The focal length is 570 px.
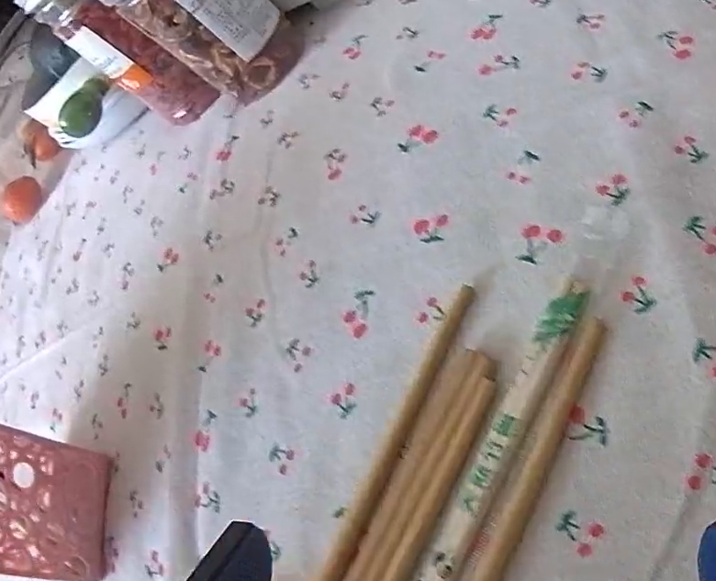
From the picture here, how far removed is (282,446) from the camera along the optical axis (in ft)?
0.671

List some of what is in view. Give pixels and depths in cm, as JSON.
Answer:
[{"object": "chopsticks", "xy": [430, 515], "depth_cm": 15.8}]

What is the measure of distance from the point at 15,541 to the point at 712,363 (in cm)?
28.7

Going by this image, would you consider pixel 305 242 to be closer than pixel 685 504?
No

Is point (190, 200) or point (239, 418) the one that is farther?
point (190, 200)

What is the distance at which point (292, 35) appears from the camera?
0.301m

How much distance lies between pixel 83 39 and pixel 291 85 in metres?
0.132

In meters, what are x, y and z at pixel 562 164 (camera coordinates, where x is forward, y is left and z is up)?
(0.184, -0.069, 0.045)

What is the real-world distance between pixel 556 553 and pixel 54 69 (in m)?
0.443

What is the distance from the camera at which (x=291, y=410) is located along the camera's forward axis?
0.208 m

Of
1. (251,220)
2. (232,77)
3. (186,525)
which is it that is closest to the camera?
(186,525)

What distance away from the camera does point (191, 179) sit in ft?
1.030

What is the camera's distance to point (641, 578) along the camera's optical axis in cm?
11.8

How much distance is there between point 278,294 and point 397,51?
0.423 feet

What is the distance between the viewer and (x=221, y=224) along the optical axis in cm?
27.9

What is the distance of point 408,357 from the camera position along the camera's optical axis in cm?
18.8

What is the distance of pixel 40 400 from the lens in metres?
0.336

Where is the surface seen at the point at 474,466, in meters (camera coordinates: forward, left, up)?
(0.159, -0.034, -0.052)
